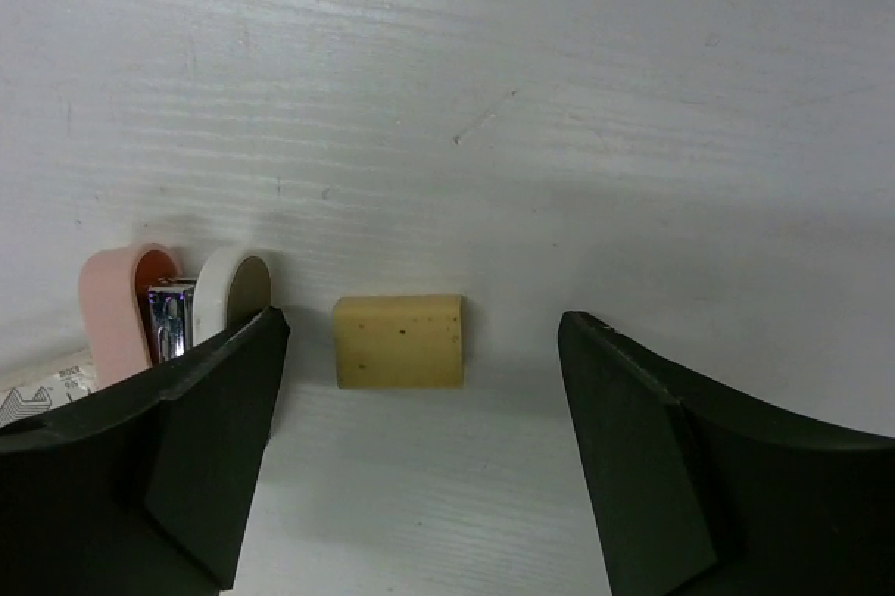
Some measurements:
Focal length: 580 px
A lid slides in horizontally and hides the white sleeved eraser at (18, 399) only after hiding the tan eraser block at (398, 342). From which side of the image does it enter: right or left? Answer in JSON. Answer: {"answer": "right"}
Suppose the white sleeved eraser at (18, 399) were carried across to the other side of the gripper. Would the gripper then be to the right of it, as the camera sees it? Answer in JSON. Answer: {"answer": "no"}
